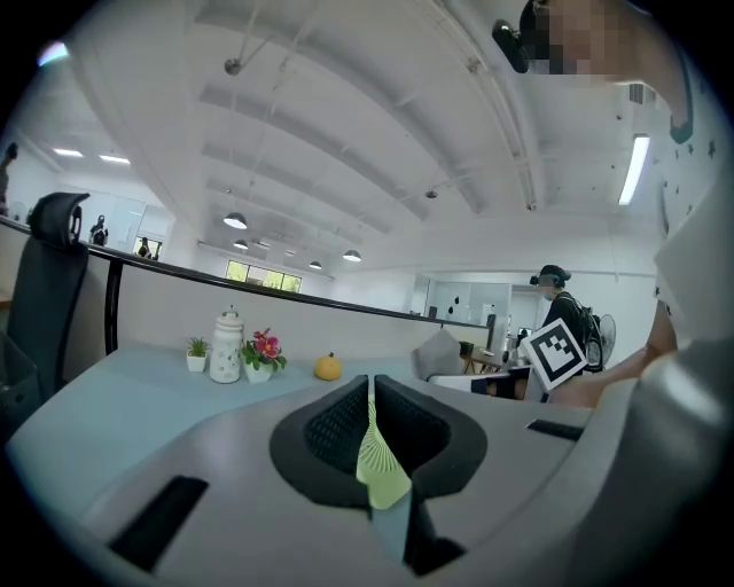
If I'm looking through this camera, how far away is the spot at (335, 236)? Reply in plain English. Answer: About 5.47 m from the camera.
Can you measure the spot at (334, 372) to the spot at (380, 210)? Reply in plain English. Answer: My estimate is 4.48 m.
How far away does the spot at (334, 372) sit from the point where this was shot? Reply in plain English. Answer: Somewhere near 0.53 m.
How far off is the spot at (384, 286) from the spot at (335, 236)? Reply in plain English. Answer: Approximately 2.30 m.
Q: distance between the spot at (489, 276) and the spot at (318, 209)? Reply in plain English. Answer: Straight line: 4.96 m.
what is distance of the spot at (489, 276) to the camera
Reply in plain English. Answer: 4.03 m from the camera.
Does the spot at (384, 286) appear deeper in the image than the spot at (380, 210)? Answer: Yes
